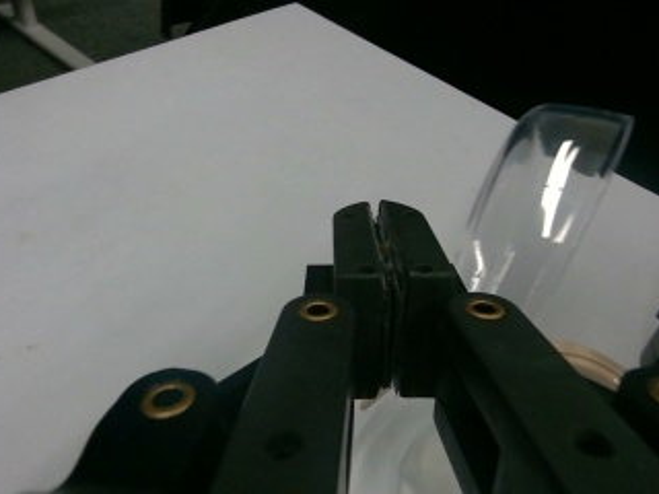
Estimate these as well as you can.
What's farther from the viewpoint: the spot at pixel (373, 367) or the spot at pixel (594, 245)?

spot at pixel (594, 245)

What's farther from the viewpoint: the spot at pixel (147, 145) or the spot at pixel (13, 460)?

spot at pixel (147, 145)

What's farther from the viewpoint: the spot at pixel (359, 280) or the spot at pixel (27, 406)?

spot at pixel (27, 406)

How far does the spot at pixel (161, 239) lie from the point of view of this shot in millimetres?

274

Estimate, in the real 3D scene, the distance from the spot at pixel (373, 367) to the spot at pixel (147, 145). Report lengths in millimetres.

297

